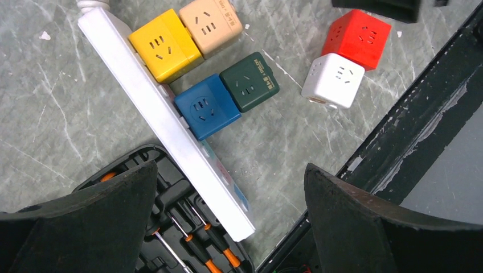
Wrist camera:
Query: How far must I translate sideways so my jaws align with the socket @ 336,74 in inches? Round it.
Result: 5 inches to the right, approximately.
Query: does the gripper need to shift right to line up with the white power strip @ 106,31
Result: Nope
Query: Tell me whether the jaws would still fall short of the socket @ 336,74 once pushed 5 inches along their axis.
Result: Yep
